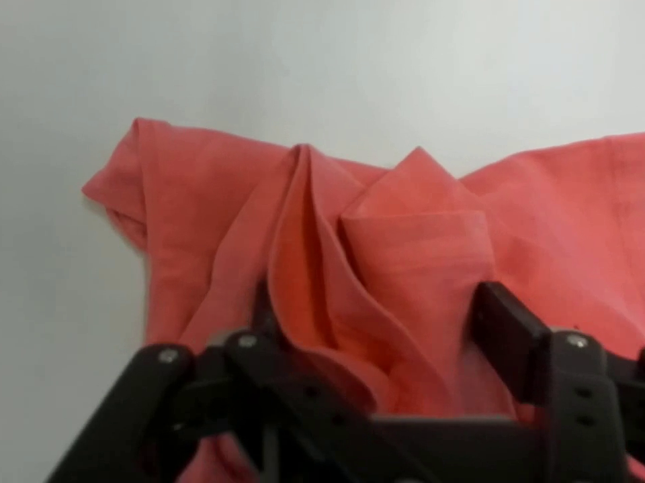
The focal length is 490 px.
Q1. depth from camera for point (299, 50)
Reply in plain English.
A1. The depth is 0.207 meters.

Q2. What's the depth to point (619, 233)? Reply in plain English.
A2. Close to 0.214 meters.

Q3. Determine whether point (605, 353) or point (83, 248) is closer to the camera. Reply in plain English.
A3. It looks like point (605, 353) is nearer.

Q4. What's the z-distance of point (481, 79) from the camera? Reply in plain English.
A4. Depth: 0.211 meters.

Q5. How far does point (619, 233) sit from point (605, 249)? Reply in plain English.
A5. Roughly 0.010 meters in a straight line.

Q6. Where along the depth axis is point (605, 249), counting from the camera? Reply in plain English.
A6. The camera is 0.210 meters from point (605, 249).

